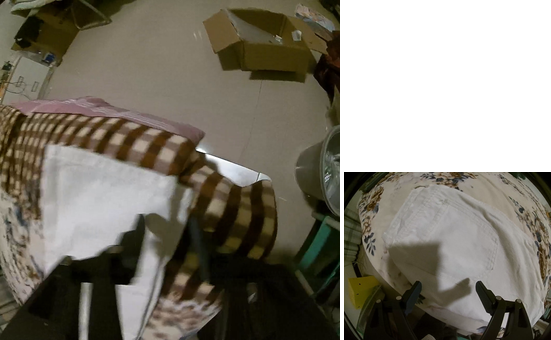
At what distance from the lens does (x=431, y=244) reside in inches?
5.09

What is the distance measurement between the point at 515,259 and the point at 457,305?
6.93 inches

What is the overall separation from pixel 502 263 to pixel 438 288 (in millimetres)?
152

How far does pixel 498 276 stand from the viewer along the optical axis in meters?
0.151

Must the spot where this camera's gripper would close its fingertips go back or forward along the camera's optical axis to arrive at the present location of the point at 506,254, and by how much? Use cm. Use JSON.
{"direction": "forward", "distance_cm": 2.5}

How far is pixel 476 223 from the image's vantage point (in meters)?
0.149

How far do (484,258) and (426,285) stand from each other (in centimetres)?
12.1

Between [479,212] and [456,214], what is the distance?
55 millimetres

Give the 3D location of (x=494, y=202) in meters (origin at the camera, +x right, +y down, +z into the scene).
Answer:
(0.138, -0.171, 0.155)

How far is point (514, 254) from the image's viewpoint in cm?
14.7

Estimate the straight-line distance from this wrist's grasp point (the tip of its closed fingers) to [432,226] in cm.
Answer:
10.0

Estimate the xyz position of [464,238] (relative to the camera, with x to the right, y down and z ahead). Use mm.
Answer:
(32, -42, 144)

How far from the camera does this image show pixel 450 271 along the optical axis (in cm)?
13.1

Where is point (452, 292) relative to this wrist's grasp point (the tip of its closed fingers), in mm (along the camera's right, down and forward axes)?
(9, 19, -3)

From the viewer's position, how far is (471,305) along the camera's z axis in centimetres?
12.9

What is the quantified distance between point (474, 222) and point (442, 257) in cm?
10.1

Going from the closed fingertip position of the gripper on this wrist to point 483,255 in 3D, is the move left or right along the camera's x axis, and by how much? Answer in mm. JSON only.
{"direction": "right", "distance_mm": 72}

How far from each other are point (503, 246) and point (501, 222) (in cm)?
6.1

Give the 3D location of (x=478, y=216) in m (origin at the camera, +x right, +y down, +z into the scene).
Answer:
(0.068, -0.100, 0.150)

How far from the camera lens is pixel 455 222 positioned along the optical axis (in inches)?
5.67

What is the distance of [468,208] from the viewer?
0.147m

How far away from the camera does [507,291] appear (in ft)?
0.497
